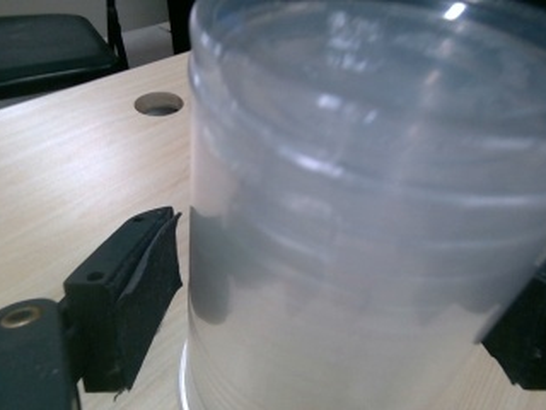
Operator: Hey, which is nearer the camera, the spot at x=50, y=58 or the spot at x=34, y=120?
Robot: The spot at x=34, y=120
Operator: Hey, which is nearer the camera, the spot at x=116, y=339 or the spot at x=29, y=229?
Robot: The spot at x=116, y=339
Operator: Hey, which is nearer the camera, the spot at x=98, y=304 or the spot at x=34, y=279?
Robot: The spot at x=98, y=304
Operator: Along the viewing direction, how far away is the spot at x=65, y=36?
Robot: About 100.6 cm
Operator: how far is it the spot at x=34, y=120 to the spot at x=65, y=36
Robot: About 84.2 cm
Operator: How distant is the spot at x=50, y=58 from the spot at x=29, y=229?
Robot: About 85.3 cm
